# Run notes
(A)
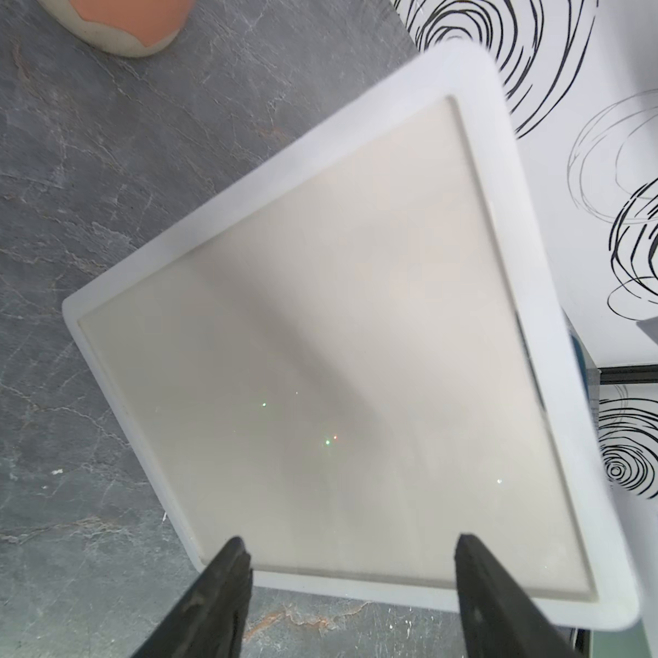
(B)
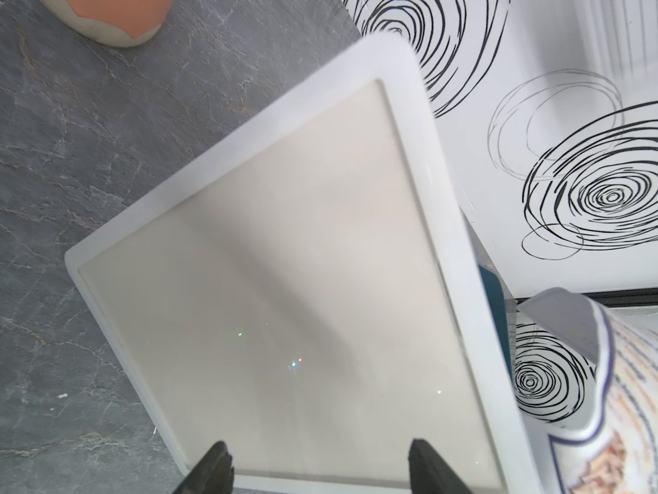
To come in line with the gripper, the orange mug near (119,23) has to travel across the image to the right.
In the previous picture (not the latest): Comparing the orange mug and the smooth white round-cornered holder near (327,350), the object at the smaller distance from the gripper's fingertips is the smooth white round-cornered holder.
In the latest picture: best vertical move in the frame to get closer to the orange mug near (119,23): up
